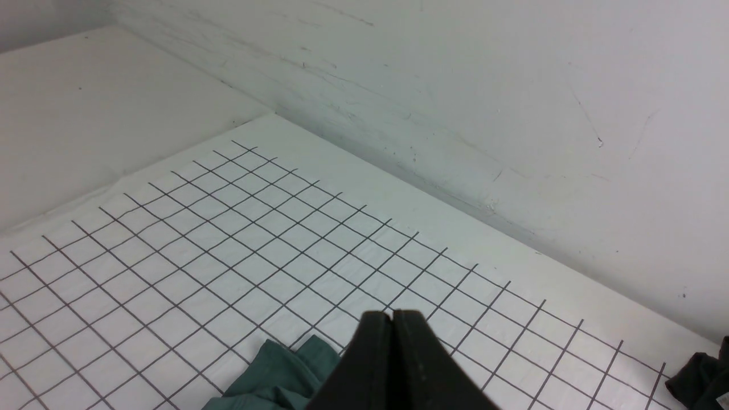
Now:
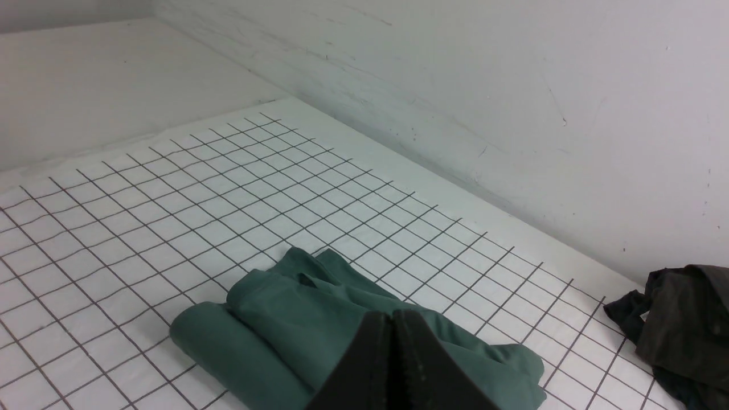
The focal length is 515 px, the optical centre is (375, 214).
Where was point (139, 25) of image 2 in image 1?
[97, 40]
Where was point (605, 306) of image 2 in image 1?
[667, 382]
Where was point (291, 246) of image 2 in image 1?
[267, 335]
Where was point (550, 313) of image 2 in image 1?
[598, 399]
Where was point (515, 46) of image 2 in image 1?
[528, 49]
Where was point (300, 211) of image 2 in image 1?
[279, 279]
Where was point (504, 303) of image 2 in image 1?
[539, 392]
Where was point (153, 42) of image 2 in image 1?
[111, 60]
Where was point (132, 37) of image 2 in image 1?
[88, 57]
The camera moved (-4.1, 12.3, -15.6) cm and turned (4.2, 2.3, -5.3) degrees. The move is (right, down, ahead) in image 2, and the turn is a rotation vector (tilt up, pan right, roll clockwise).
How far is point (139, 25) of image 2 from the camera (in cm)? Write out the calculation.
In image 1: (97, 40)
Lens distortion: small
Without the rotation = (97, 40) rotated by (-4.2, -2.3, 5.3) degrees = (92, 52)
Disparity in x = 92 - 139 = -47 px
Pixels from centre = 92 - 375 = -283 px
Depth = (focal length * move right - pixels from centre * move ahead) / disparity = (515 * (-4.1) - (-283) * (-15.6)) / (-47) = (-2111.5 - 4414.8) / (-47) = -6526.3 / (-47) = 138.9 cm
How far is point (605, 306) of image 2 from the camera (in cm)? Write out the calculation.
In image 1: (667, 382)
Lens distortion: small
Without the rotation = (667, 382) rotated by (-4.2, -2.3, 5.3) degrees = (630, 447)
Disparity in y = 447 - 306 = 141 px
Pixels from centre = 447 - 214 = 233 px
Depth = (focal length * move down - pixels from centre * move ahead) / disparity = (515 * 12.3 - 233 * (-15.6)) / 141 = (6334.5 - (-3634.8)) / 141 = 9969.3 / 141 = 70.7 cm
